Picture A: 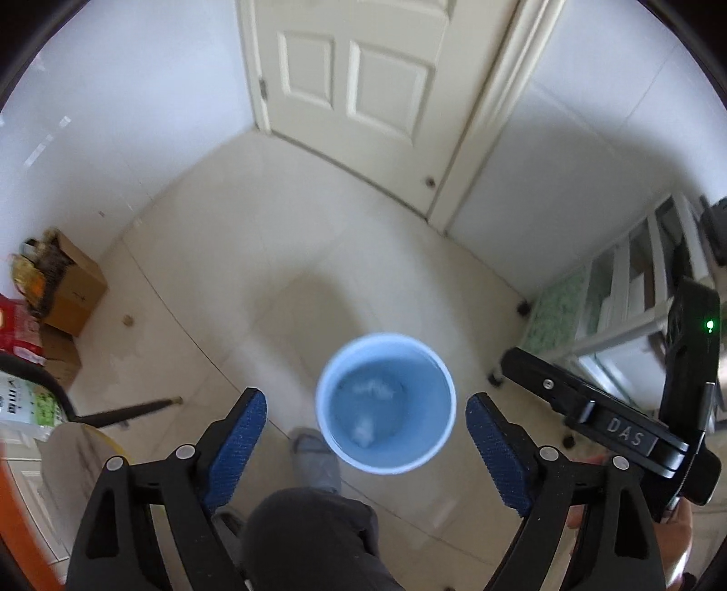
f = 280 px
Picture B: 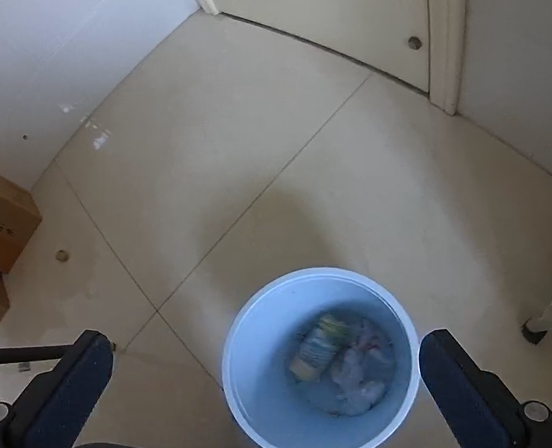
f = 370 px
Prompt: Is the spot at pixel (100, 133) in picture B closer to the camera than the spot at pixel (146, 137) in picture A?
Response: No

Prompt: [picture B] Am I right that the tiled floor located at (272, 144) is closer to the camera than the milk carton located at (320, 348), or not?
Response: No

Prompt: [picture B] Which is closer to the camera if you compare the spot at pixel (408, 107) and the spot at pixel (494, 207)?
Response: The spot at pixel (494, 207)

